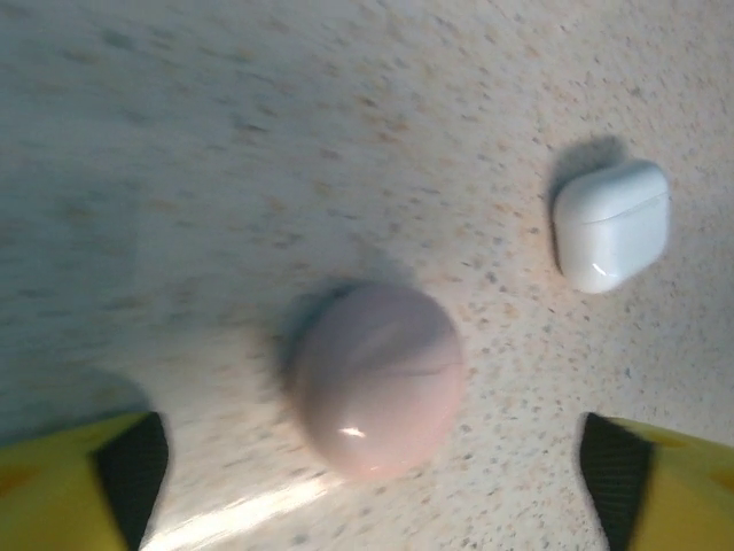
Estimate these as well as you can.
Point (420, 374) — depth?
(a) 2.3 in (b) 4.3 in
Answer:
b
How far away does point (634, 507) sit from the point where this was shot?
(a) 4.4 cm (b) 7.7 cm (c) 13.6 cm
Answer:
b
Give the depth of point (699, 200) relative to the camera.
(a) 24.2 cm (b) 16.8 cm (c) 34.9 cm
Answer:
a
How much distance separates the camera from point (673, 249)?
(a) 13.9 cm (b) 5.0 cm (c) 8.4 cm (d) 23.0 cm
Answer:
d
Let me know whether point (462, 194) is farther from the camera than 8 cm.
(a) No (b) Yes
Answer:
b
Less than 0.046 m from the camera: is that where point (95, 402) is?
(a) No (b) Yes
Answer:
a
